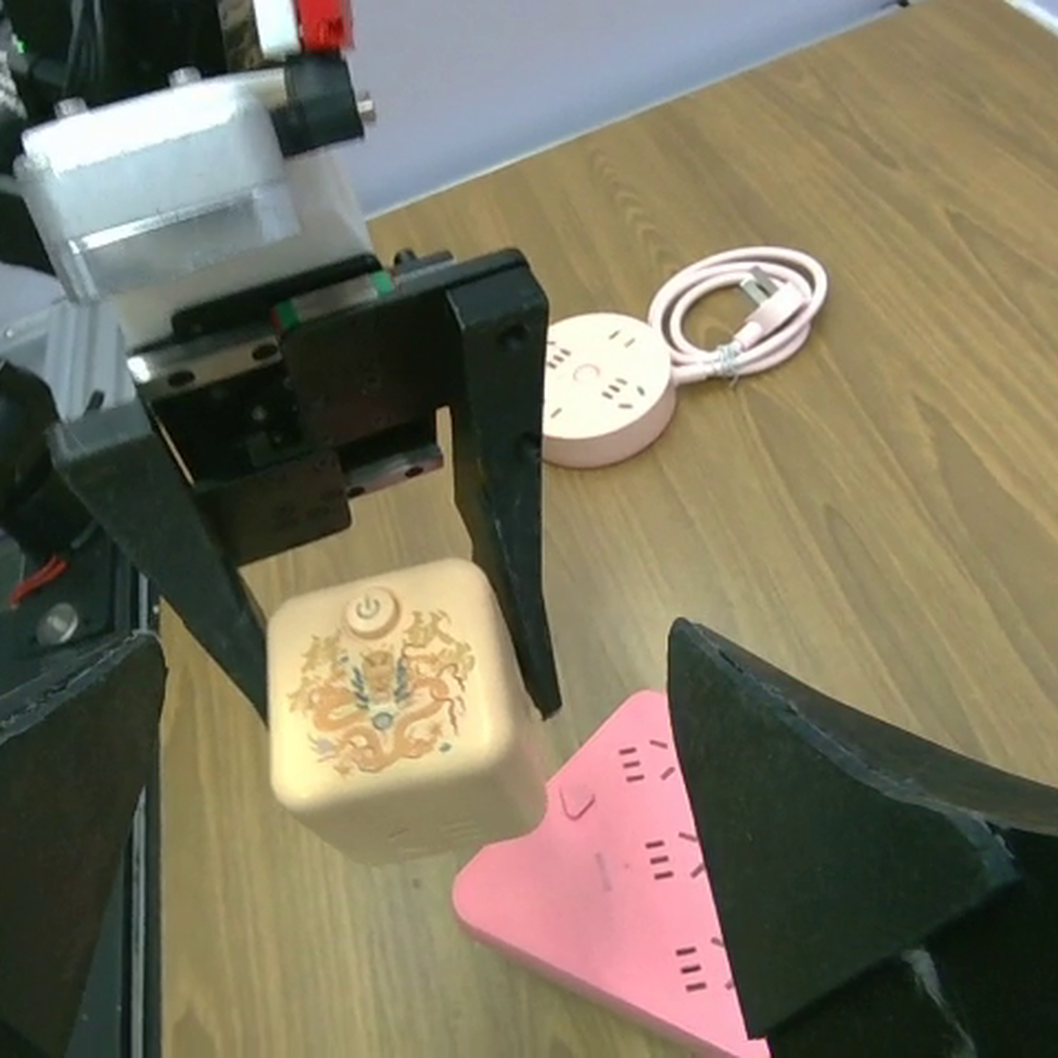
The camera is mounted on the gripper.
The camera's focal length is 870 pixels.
Scanning the image column by column from right to left, which do you reach first, the pink triangular socket strip at [598, 902] or the beige cube socket at [411, 754]? Answer: the pink triangular socket strip
Which way, right or left, should the view swing so the shot moves off the beige cube socket at [411, 754] and onto the pink triangular socket strip at [598, 902]? Answer: right
If pixel size alone were used to judge real size, would that method overestimate or underestimate the pink triangular socket strip at [598, 902] relative to the beige cube socket at [411, 754]? Answer: underestimate
Using a heat-style depth colormap where near is light and far is dark, would the pink triangular socket strip at [598, 902] or the beige cube socket at [411, 754] be the lighter patch? Answer the beige cube socket at [411, 754] or the pink triangular socket strip at [598, 902]. Answer: the beige cube socket
